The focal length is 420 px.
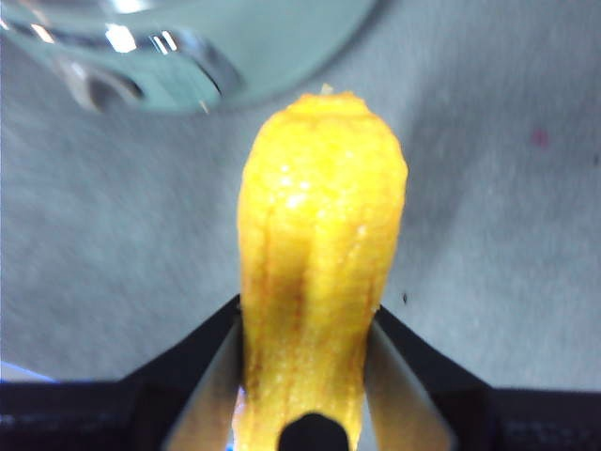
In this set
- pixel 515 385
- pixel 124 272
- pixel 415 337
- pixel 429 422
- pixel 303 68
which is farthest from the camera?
pixel 124 272

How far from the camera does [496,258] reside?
27.6 cm

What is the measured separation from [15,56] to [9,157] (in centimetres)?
7.4

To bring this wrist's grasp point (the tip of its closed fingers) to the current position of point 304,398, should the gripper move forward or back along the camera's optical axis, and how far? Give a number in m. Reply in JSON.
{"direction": "back", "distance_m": 0.027}

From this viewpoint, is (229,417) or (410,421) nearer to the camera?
(410,421)

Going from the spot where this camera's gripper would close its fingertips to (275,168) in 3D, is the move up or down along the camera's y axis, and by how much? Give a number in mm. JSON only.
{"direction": "up", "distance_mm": 38}

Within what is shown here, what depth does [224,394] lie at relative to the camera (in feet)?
0.33

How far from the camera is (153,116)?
29.8 cm

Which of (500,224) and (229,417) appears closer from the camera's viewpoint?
(229,417)

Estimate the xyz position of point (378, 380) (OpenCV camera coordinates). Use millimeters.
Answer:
(18, 39, 106)

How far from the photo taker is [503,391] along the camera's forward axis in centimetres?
6.0

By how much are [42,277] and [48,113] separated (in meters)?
0.12

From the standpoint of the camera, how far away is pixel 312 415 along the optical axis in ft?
0.33

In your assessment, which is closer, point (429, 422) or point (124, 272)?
point (429, 422)

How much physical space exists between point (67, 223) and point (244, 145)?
0.454 feet

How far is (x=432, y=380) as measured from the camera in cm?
8.4

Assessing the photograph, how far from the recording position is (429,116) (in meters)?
0.28

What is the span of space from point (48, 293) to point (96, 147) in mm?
109

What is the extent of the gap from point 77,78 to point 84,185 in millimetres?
125

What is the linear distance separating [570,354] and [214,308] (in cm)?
23.4

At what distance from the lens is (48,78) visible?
30.6 centimetres

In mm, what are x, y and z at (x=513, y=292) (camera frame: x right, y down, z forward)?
(132, 44, 275)

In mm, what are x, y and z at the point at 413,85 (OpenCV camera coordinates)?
(71, -93, 284)

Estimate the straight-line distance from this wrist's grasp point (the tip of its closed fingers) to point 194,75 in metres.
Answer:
0.13

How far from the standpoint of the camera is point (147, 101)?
8.96 inches

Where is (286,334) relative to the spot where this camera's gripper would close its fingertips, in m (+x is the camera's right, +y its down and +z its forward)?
(-0.005, 0.000, -0.032)

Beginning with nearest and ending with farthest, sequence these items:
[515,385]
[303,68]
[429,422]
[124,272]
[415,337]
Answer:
1. [429,422]
2. [415,337]
3. [303,68]
4. [515,385]
5. [124,272]
